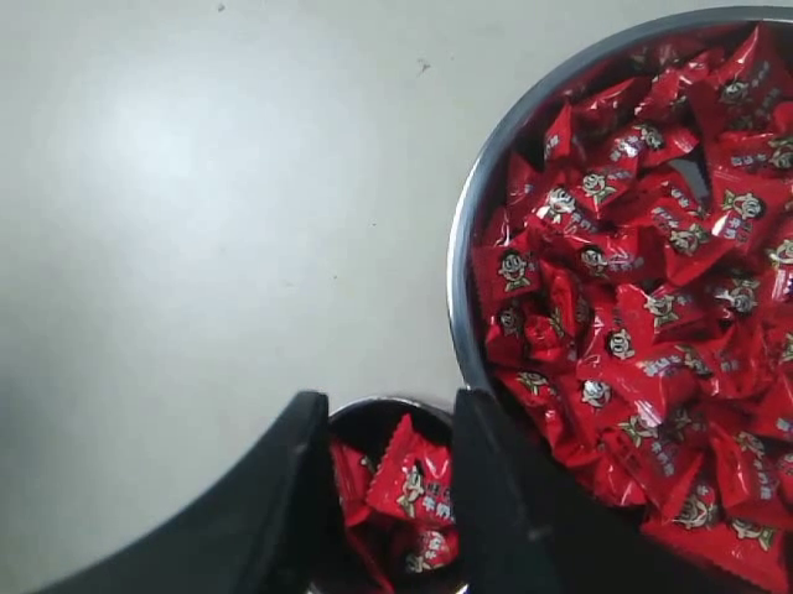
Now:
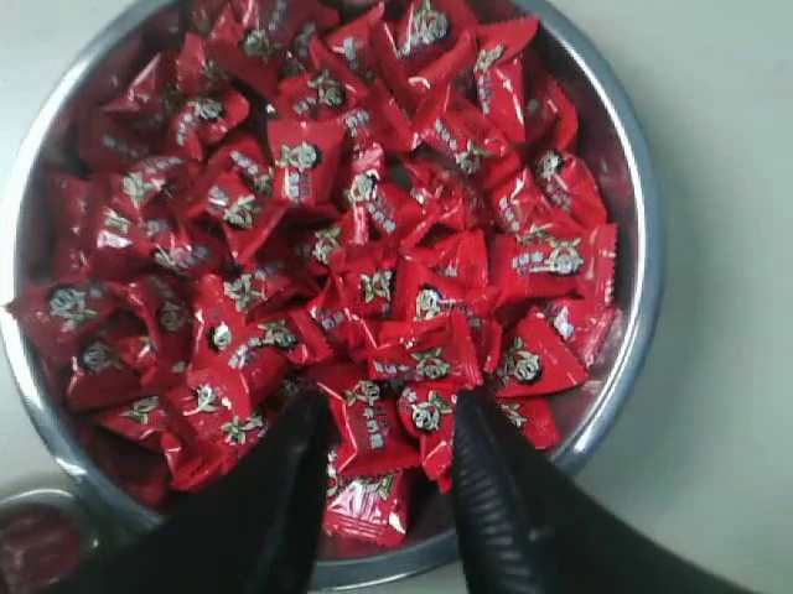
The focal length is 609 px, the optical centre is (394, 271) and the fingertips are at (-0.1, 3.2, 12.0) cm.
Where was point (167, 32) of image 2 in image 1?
[631, 61]
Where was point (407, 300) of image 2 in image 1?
out of view
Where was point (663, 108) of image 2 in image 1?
out of view
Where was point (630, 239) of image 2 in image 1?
out of view
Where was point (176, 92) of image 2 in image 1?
[629, 114]
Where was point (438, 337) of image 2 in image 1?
out of view
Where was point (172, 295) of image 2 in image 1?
[583, 291]
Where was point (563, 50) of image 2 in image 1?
out of view
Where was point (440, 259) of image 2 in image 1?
out of view
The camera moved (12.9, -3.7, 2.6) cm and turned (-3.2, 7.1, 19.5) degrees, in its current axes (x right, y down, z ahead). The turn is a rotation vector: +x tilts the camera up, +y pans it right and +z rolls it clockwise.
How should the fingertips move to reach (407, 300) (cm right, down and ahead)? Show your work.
In image 1: out of view, so can't triangulate
Estimated depth: about 22.6 cm
Right of the camera = (x - centre x) * depth / focal length = (407 - 394) * 22.6 / 609 = 0.5 cm
Down from the camera = (y - centre y) * depth / focal length = (300 - 271) * 22.6 / 609 = 1.1 cm
Offset = (right, down, depth) - fingertips = (0.5, 1.1, 22.6) - (-0.1, 3.2, 12.0) = (0.6, -2.1, 10.6) cm
Is that point where the fingertips would close? no
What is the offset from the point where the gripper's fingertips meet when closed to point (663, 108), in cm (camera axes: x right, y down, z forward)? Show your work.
In image 1: out of view, so can't triangulate
Estimated depth: about 24.8 cm
Right of the camera: about 10.8 cm
Down from the camera: about -6.6 cm
Offset = (right, down, depth) - fingertips = (10.8, -6.6, 24.8) - (-0.1, 3.2, 12.0) = (10.9, -9.8, 12.8) cm
Is that point where the fingertips would close? no
